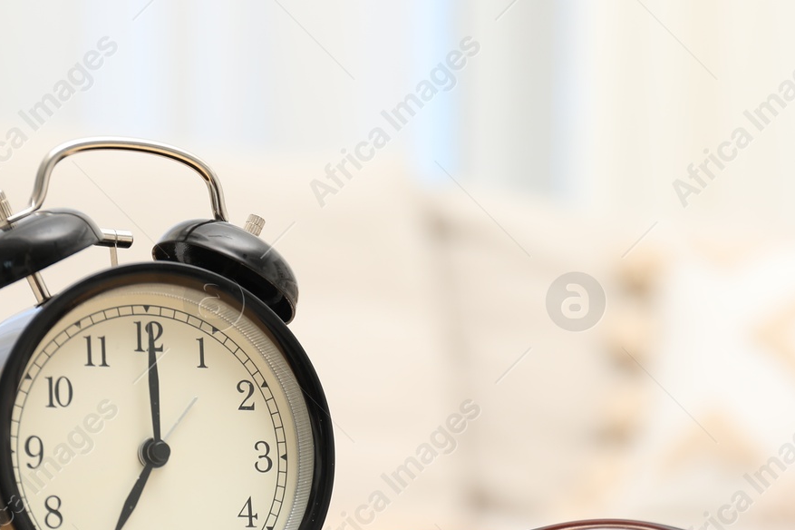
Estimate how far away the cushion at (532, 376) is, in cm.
229.2
